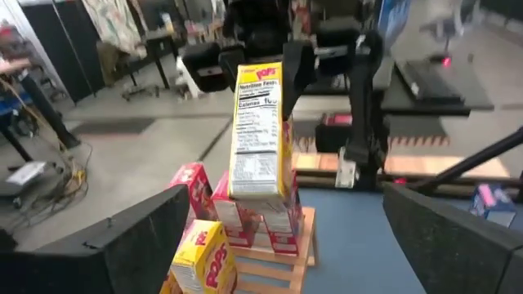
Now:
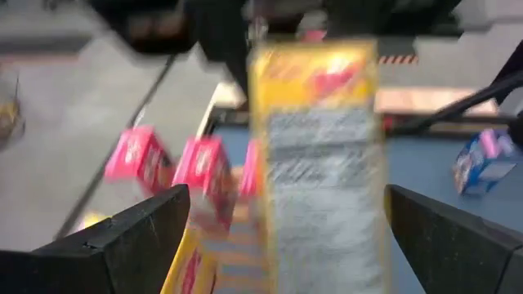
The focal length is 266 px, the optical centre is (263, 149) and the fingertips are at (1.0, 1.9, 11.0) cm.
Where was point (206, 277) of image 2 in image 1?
[228, 269]
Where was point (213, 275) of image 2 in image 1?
[235, 273]
